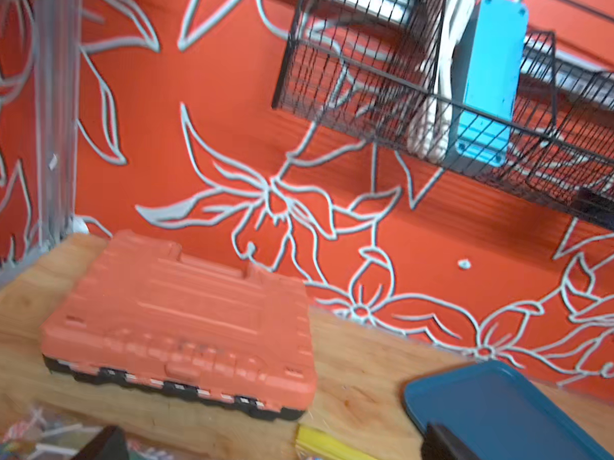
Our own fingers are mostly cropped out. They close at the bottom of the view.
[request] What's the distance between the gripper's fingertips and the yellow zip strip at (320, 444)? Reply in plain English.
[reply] The yellow zip strip at (320, 444) sits 0.282 m from the gripper's fingertips.
